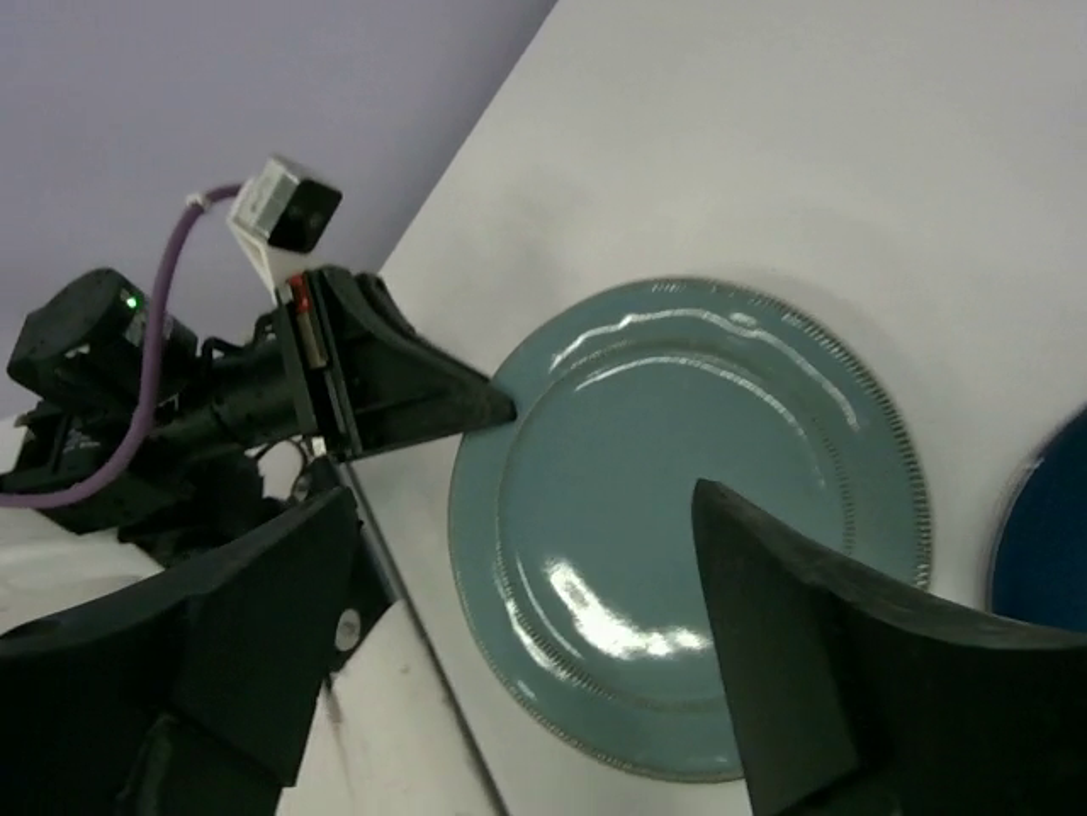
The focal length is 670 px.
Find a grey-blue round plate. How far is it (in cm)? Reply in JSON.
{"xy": [670, 383], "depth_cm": 34.8}
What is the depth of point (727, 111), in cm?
41.7
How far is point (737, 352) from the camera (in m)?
0.329
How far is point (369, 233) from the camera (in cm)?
71.1
